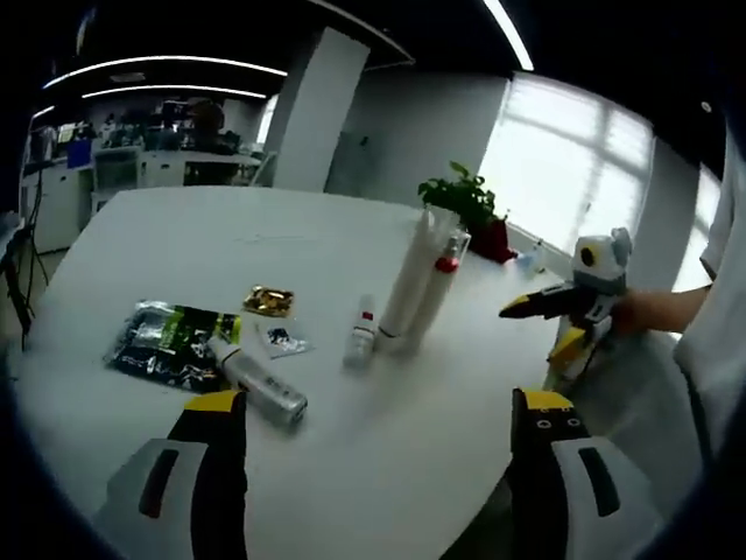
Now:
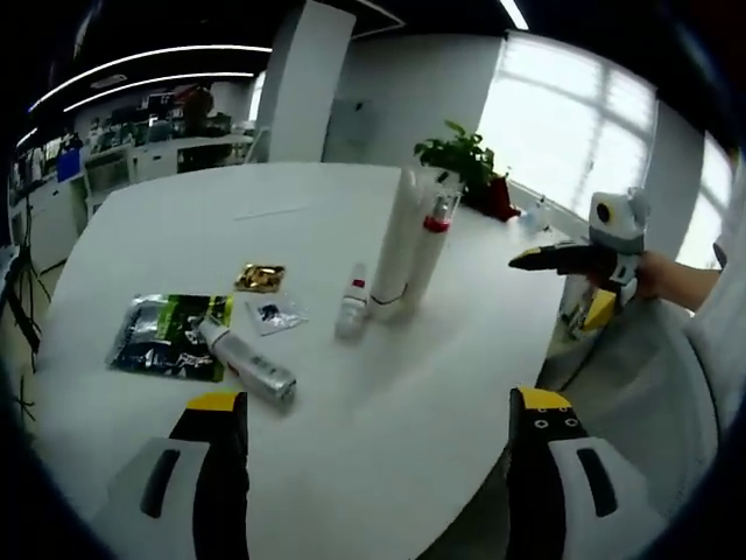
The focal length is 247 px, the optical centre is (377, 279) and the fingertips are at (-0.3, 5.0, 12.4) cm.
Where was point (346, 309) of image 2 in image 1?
[356, 339]
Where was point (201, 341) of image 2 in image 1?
[208, 355]
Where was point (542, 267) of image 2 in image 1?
[530, 314]
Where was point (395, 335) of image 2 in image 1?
[401, 367]
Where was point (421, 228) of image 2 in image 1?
[432, 267]
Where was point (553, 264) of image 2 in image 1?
[540, 310]
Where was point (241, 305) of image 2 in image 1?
[250, 325]
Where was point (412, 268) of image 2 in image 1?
[420, 305]
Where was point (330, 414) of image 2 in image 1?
[339, 437]
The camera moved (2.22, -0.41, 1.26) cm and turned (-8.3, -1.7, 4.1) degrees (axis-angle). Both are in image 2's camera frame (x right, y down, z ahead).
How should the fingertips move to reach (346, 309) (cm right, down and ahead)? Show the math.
Match in image 1: (356, 339)
Lens distortion: small
Corrected for the turn = (356, 339) rotated by (8.3, 1.7, -4.1) degrees = (367, 303)
Parallax in x = 367 - 346 = 21 px
Pixels from centre = 367 - 377 = -10 px
Depth = (focal length * move right - pixels from centre * move ahead) / parallax = (247 * 2.22 - (-10) * 1.26) / 21 = (548.34 - (-12.6)) / 21 = 560.94 / 21 = 26.7 cm
Right of the camera = (x - centre x) * depth / focal length = (346 - 377) * 26.7 / 247 = -3.4 cm
Down from the camera = (y - centre y) * depth / focal length = (309 - 279) * 26.7 / 247 = 3.2 cm
Offset = (right, down, depth) - fingertips = (-3.4, 3.2, 26.7) - (-0.3, 5.0, 12.4) = (-3.1, -1.8, 14.3) cm
Between the fingers? no
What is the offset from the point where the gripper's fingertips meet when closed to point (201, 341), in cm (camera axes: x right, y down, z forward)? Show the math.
Match in image 1: (208, 355)
Lens distortion: too large to triangulate
Estimated depth: about 20.7 cm
Right of the camera: about -18.8 cm
Down from the camera: about 6.5 cm
Offset = (right, down, depth) - fingertips = (-18.8, 6.5, 20.7) - (-0.3, 5.0, 12.4) = (-18.5, 1.5, 8.3) cm
Between the fingers? no
